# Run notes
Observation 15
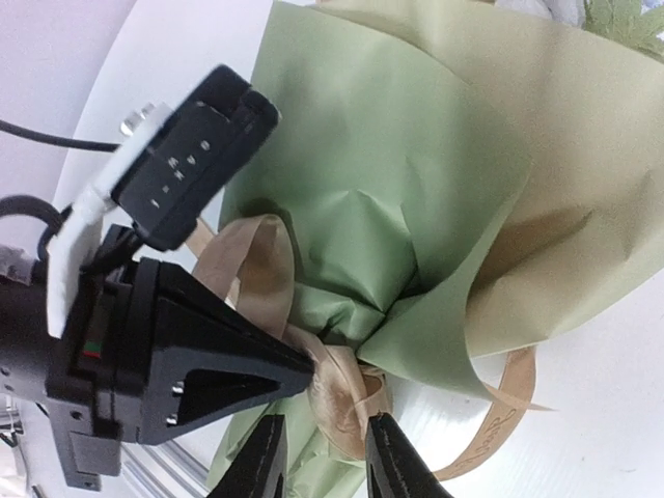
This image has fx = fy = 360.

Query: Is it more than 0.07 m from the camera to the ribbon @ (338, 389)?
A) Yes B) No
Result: A
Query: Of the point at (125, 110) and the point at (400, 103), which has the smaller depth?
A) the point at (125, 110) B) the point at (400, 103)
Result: B
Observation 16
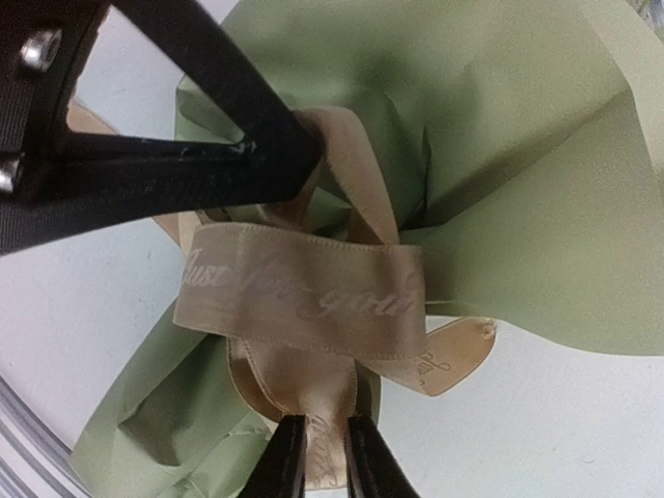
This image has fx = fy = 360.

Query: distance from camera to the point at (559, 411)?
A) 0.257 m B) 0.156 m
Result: B
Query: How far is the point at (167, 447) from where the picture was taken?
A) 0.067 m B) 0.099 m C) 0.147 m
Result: B
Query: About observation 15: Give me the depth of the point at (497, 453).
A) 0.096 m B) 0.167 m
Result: B
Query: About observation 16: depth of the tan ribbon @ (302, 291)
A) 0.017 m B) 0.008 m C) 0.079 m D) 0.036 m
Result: C
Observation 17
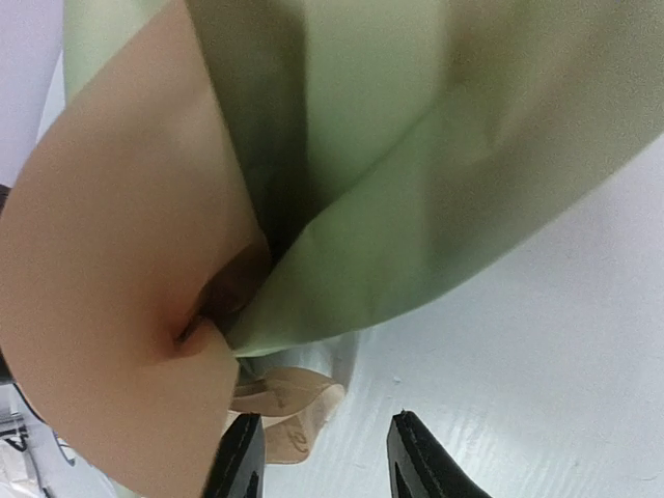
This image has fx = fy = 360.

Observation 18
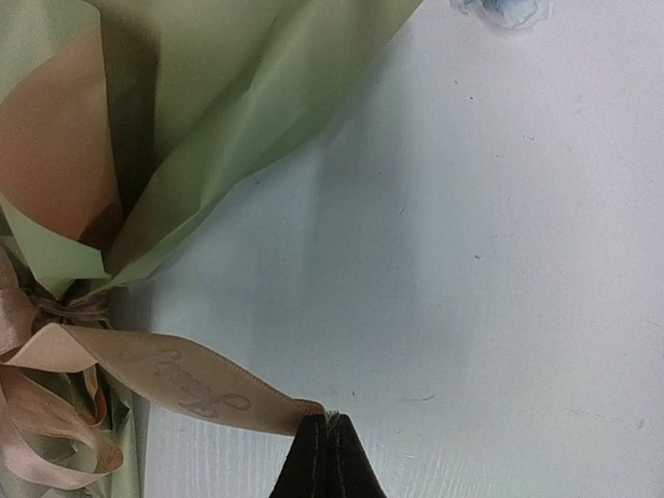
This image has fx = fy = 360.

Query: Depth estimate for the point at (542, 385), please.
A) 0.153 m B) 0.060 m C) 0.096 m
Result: A
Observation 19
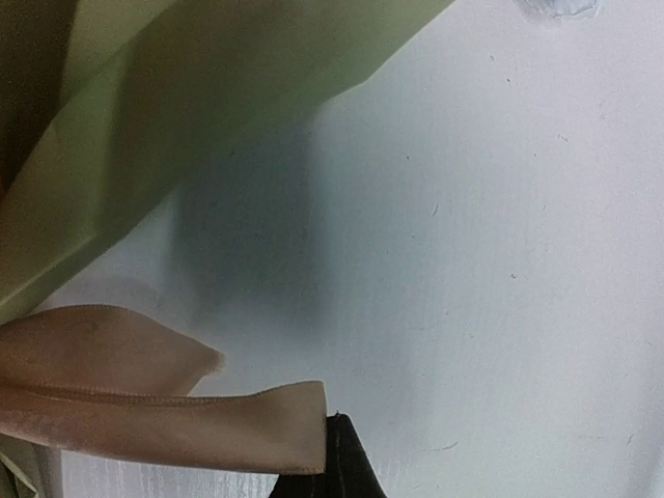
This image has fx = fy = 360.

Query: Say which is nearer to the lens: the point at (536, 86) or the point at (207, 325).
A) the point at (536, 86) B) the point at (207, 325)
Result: B
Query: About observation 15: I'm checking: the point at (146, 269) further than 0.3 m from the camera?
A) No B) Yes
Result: A
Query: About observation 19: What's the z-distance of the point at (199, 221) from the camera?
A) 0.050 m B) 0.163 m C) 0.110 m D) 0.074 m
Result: C
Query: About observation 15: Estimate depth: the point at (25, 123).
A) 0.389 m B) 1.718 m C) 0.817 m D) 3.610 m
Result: A
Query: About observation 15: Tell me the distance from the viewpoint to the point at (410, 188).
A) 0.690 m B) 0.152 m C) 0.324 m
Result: B
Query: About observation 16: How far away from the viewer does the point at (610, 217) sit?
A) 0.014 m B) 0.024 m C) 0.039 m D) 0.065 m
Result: D
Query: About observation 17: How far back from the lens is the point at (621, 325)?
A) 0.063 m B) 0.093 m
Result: B
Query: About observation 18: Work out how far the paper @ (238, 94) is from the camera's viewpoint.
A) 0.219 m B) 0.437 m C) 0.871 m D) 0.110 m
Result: D
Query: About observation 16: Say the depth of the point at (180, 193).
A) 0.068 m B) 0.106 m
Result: A
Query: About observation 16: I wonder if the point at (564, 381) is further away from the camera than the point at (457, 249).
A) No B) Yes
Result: B
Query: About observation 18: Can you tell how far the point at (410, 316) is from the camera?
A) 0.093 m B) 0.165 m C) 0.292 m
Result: B
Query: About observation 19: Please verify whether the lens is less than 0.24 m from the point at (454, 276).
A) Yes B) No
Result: A
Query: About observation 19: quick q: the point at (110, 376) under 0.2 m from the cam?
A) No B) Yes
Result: B
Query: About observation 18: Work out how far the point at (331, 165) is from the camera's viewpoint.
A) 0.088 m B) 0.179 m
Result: B
